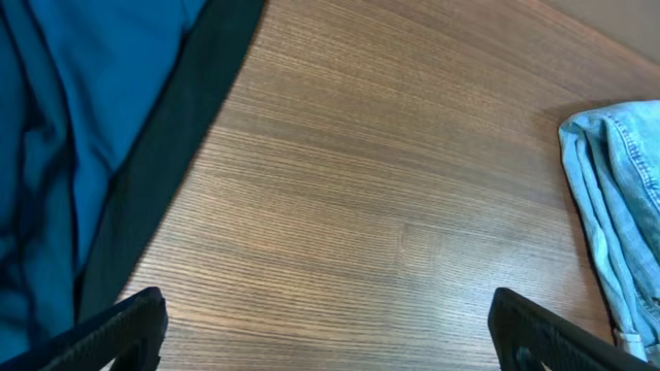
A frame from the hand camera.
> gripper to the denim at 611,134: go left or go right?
right
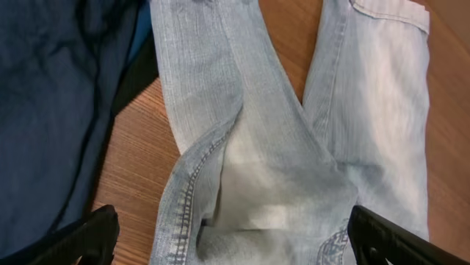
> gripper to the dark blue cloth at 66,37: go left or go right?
left
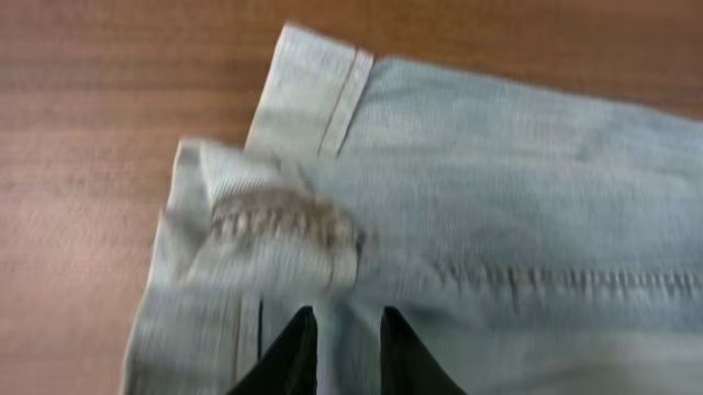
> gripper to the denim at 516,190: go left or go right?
right
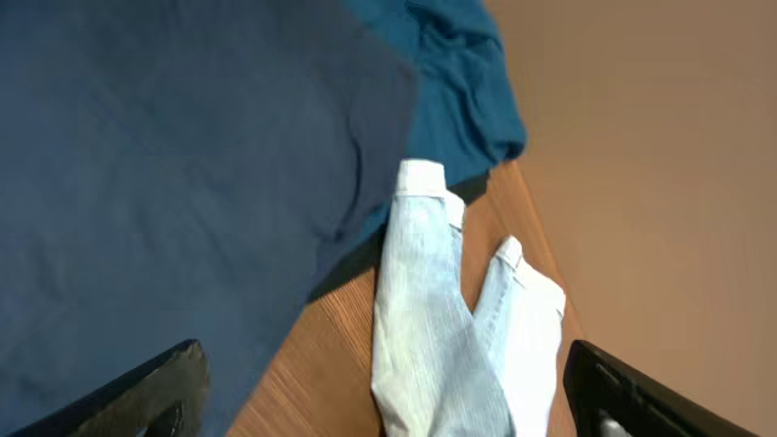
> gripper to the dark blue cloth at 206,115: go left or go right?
left
